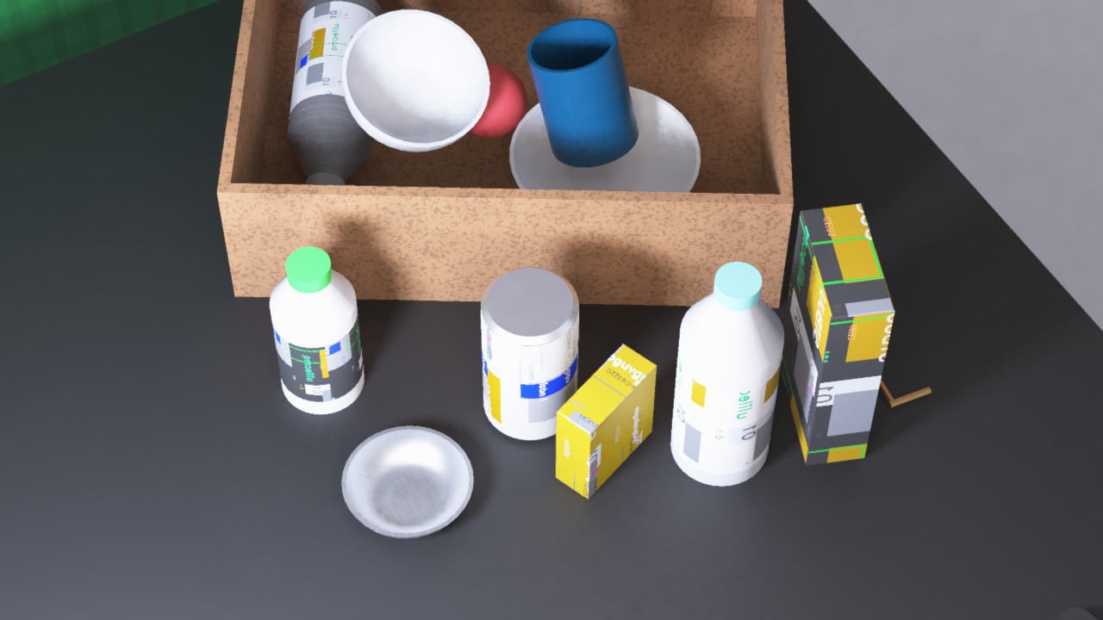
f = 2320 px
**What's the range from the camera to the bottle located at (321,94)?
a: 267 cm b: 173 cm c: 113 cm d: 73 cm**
b

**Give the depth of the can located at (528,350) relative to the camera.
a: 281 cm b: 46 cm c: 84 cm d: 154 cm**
d

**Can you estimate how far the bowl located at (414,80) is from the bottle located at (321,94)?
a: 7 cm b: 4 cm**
a

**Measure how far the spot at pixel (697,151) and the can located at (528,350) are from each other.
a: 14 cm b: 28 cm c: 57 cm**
b

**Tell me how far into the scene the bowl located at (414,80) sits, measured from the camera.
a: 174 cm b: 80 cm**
a

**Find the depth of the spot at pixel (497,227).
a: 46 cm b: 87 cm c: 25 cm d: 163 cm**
d

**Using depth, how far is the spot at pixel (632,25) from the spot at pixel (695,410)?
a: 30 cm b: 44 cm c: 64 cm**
b

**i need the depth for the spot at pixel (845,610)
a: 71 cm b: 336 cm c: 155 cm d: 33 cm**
c

